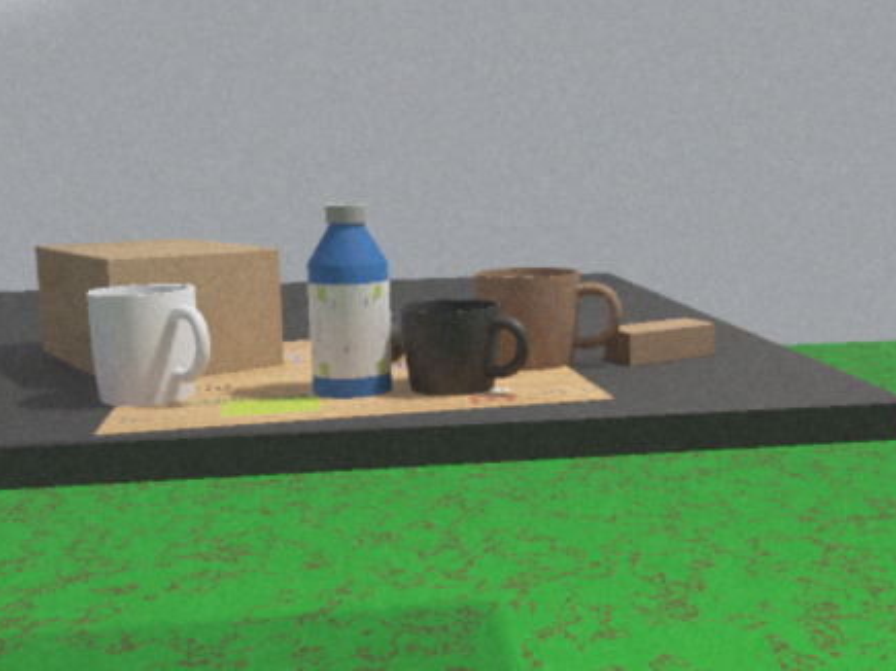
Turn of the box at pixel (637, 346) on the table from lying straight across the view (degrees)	26
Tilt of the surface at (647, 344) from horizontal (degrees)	90
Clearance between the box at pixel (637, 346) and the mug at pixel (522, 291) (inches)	0.3
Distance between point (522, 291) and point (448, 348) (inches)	4.2
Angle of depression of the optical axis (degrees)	9
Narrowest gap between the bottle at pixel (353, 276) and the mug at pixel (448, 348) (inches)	0.3
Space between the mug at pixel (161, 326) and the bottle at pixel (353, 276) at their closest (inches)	2.8
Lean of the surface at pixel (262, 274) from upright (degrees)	0
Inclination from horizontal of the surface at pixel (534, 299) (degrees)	88
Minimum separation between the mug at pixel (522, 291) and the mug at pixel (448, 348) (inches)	1.2
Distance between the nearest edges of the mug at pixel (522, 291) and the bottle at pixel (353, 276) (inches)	3.6
